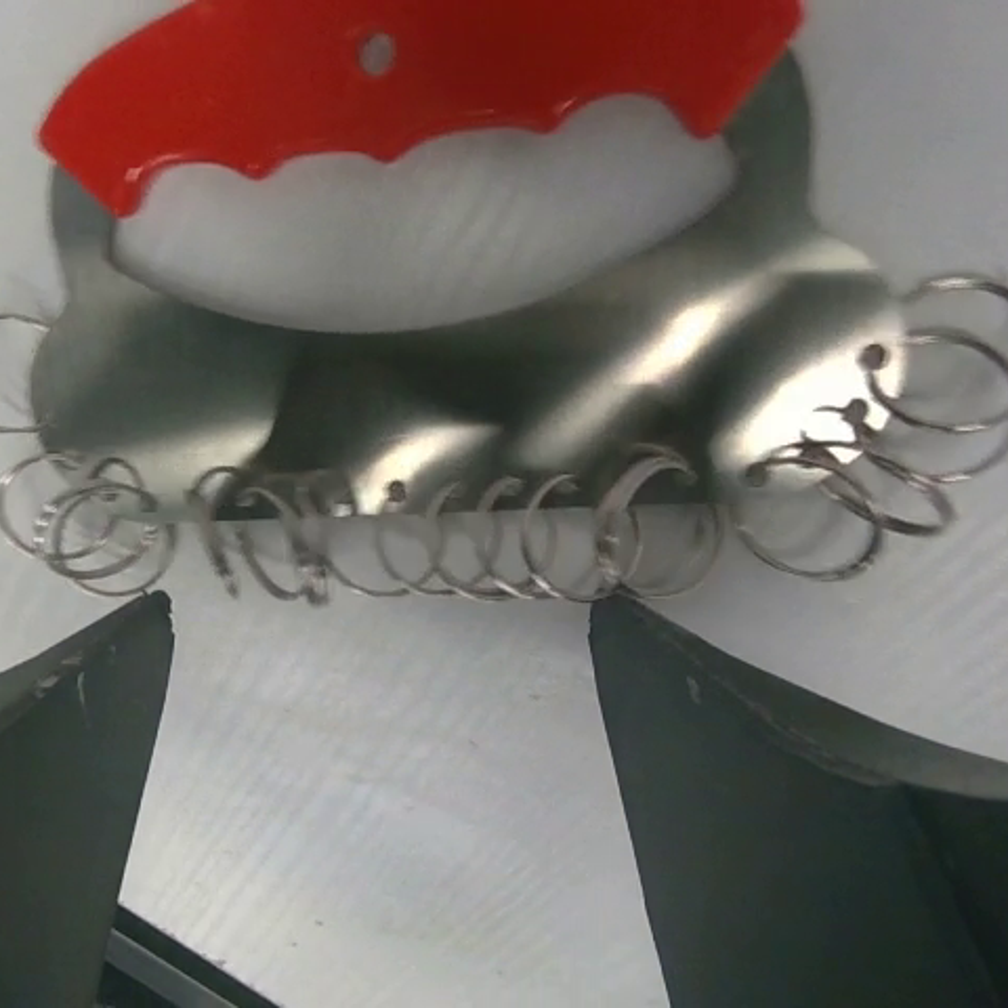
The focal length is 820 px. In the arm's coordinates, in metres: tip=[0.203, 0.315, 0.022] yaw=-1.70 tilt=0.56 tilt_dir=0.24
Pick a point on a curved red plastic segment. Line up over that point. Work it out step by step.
Curved red plastic segment: at (246, 85)
Spot straight below the gripper: (391, 587)
Gap right in the image ≈ -0.023 m
Gap up in the image ≈ 0.088 m
Image right, in the arm's axes = (cos(yaw), sin(yaw)) = (cos(-1.70), sin(-1.70)) = (-0.129, -0.992)
Image up, in the arm's axes = (-sin(yaw), cos(yaw)) = (0.992, -0.129)
Move = gap right × image right + gap up × image up = -0.023 × (-0.129, -0.992) + 0.088 × (0.992, -0.129) = (0.090, 0.011) m
Target = tip + move = (0.203, 0.315) + (0.090, 0.011) = (0.293, 0.326) m
Distance to move = √(0.090² + 0.011²) = 0.091 m
Lined up to begin with (within 0.02 m)? 0.091 ≥ 0.02, so no
